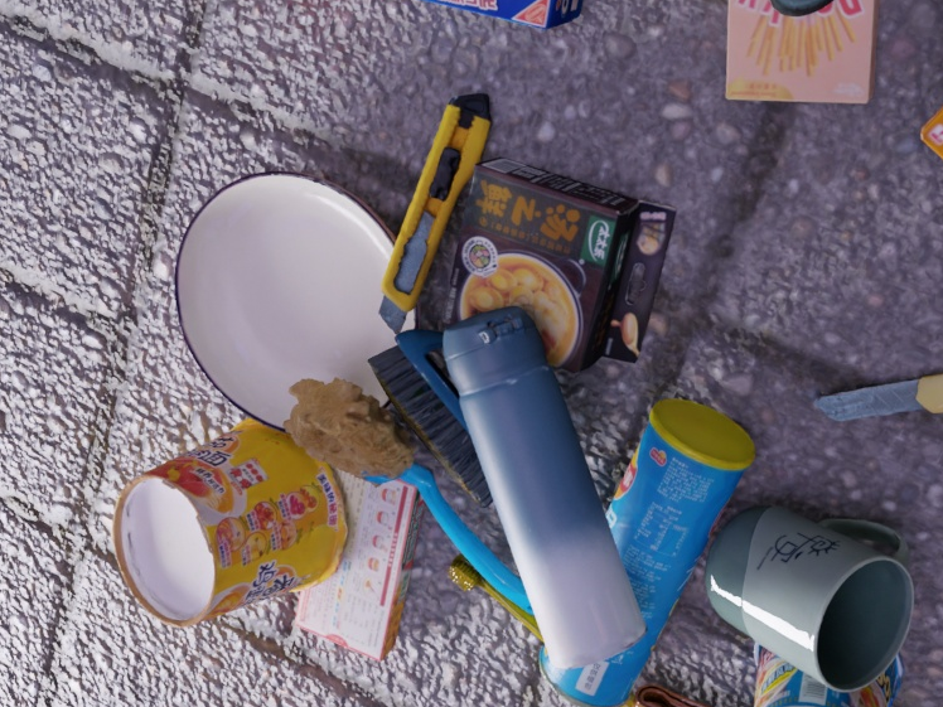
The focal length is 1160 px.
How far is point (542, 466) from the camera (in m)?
0.680
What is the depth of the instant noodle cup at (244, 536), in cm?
82.6
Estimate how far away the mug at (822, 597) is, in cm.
71.6
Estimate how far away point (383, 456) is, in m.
0.772
